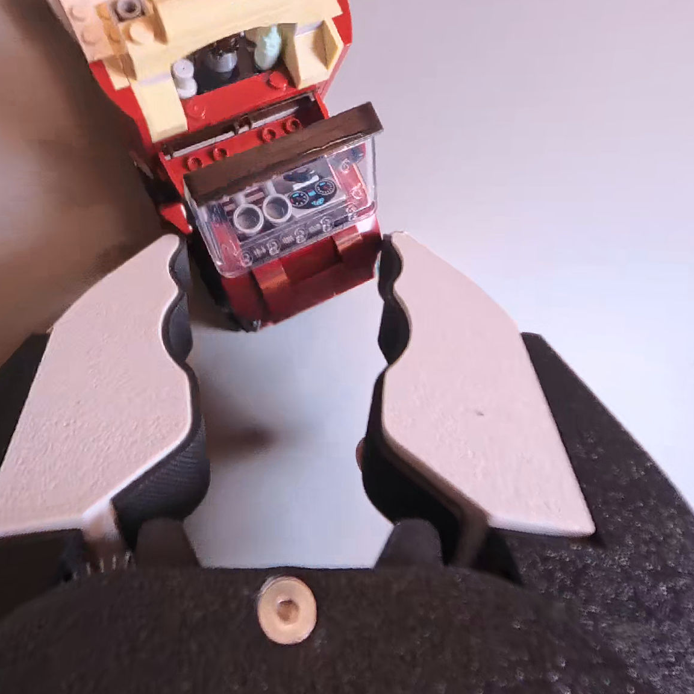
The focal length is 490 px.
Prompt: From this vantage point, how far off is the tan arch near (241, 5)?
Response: Roughly 9.5 cm from the viewpoint.

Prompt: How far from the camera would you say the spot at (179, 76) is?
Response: I'd estimate 11.3 cm.

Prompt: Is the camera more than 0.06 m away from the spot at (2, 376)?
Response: Yes

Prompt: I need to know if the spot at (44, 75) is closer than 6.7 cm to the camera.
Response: No

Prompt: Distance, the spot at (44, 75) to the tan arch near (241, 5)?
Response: It's about 9.1 cm.

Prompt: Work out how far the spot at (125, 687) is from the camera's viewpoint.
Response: I'd say 4.8 cm.

